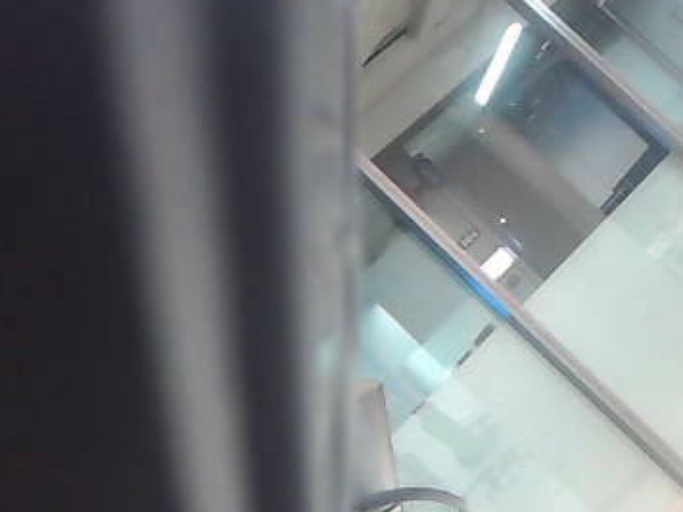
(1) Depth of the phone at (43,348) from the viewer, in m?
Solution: 0.07 m
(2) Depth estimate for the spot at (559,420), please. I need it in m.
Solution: 3.45 m
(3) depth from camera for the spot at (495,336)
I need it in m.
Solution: 3.55 m
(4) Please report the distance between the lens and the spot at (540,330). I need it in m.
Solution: 3.54 m
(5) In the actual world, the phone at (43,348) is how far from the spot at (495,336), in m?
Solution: 3.56 m
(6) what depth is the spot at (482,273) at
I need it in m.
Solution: 3.61 m
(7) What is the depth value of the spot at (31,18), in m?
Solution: 0.06 m
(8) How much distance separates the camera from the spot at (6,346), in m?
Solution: 0.07 m
